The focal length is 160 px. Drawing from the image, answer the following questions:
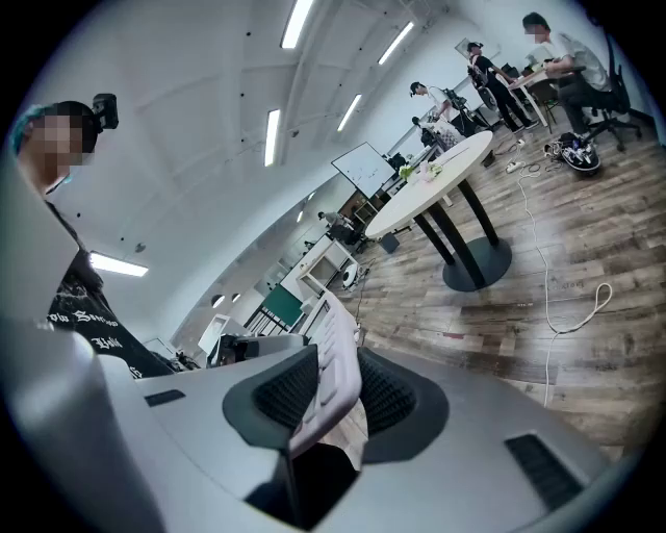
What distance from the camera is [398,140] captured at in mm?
4258

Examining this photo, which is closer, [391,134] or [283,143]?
[283,143]

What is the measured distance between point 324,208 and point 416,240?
4.83 m

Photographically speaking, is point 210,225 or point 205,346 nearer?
point 205,346

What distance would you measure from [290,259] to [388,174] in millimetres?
4126

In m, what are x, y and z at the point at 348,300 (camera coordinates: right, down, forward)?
(0.208, 0.523, 2.593)

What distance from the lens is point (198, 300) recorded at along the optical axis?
9.979 ft

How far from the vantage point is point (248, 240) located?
3695 millimetres

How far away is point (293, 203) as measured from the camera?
430.5 centimetres

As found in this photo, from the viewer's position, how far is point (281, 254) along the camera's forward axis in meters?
5.47

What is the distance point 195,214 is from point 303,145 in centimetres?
378.9

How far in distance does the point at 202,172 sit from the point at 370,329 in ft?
13.99

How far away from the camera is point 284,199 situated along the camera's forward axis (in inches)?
165.58

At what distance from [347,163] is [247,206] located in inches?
111.75

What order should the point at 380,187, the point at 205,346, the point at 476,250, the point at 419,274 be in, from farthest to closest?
1. the point at 380,187
2. the point at 419,274
3. the point at 476,250
4. the point at 205,346

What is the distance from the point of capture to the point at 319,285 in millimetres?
3154

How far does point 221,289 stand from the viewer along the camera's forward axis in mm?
4635

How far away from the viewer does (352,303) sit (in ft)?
7.78

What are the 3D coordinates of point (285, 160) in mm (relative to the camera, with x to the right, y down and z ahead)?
(-1583, -3431, 4301)

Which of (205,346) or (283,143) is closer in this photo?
(205,346)

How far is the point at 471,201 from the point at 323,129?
213.35 inches

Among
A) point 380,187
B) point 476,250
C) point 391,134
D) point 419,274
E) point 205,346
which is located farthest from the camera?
point 391,134

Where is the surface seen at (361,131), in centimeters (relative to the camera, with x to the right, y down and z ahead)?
(95.6, -506.8, 469.2)
